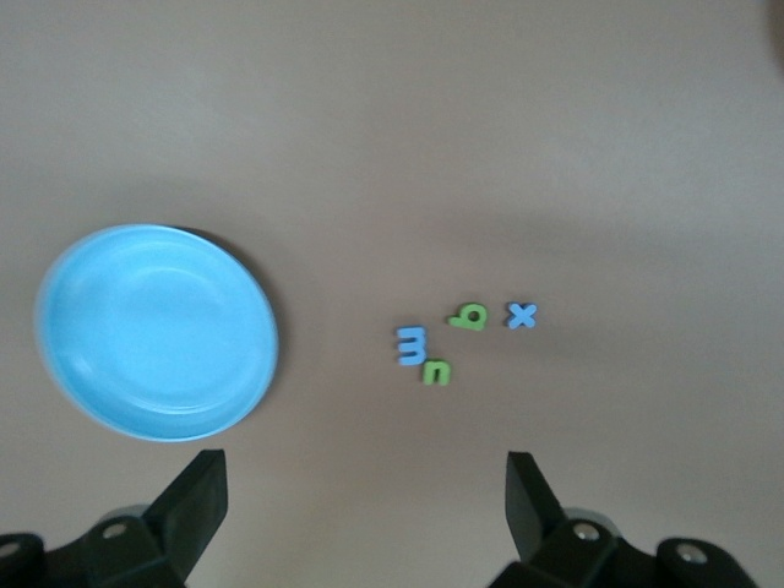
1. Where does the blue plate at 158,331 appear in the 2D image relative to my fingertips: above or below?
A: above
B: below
A
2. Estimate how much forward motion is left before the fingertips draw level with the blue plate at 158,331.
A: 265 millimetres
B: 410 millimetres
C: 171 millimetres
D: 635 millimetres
A
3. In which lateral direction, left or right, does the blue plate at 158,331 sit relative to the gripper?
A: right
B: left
B
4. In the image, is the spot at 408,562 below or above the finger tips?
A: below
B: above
A
